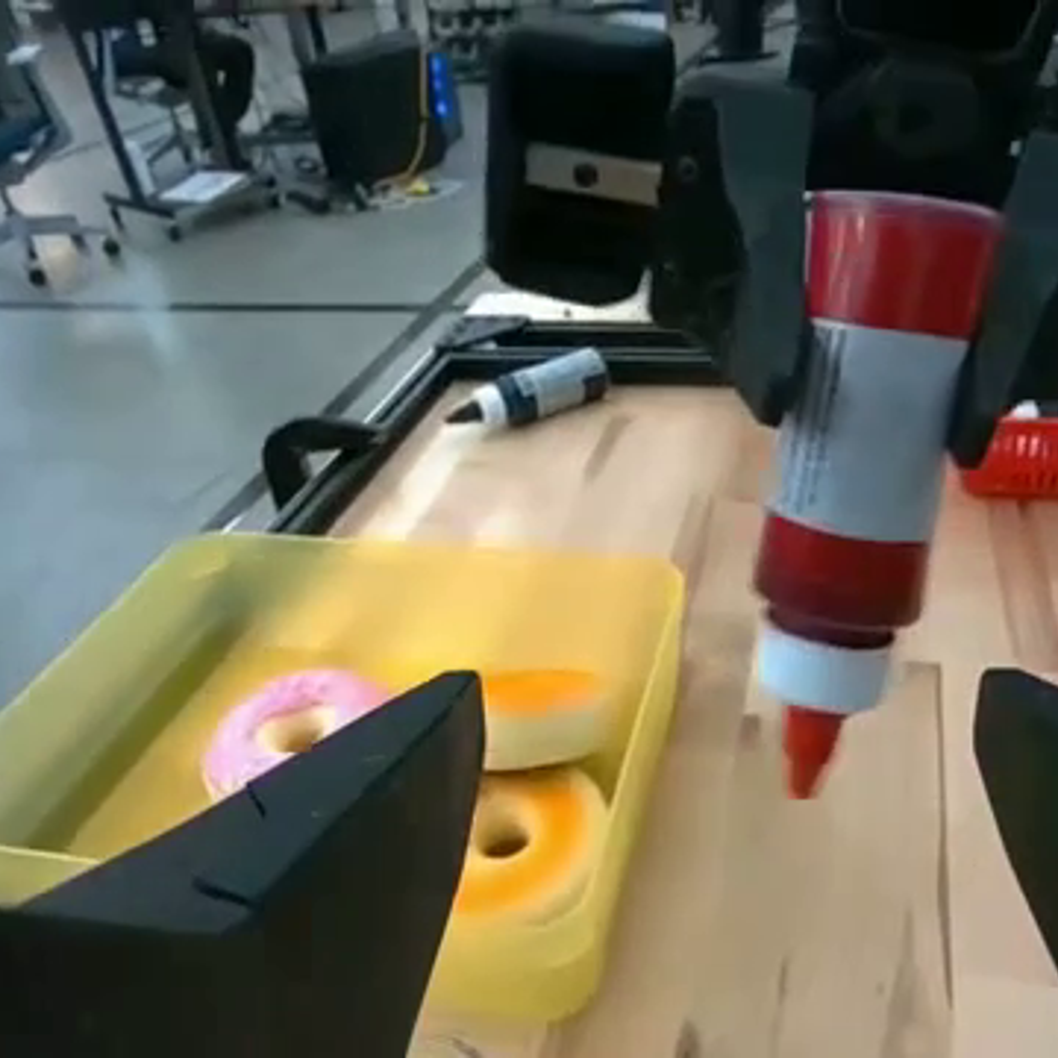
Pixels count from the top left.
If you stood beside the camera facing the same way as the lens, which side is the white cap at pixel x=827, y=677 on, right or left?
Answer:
Right.
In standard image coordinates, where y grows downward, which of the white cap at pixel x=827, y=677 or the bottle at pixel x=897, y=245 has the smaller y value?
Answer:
The bottle.
